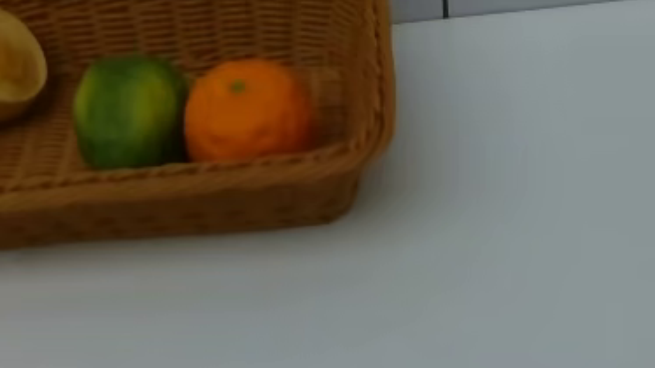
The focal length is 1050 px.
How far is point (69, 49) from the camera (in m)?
0.68
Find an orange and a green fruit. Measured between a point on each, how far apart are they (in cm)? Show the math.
Orange: pixel (249, 109), depth ≈ 55.9 cm
Green fruit: pixel (130, 104), depth ≈ 57.1 cm
Difference across the image ≈ 6.6 cm
Depth difference = 57.1 − 55.9 = 1.2 cm
Distance = √(difference across the image² + depth difference²) = √(6.6² + 1.2²) = 6.7 cm
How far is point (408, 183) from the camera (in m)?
0.61
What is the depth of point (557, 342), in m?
0.51
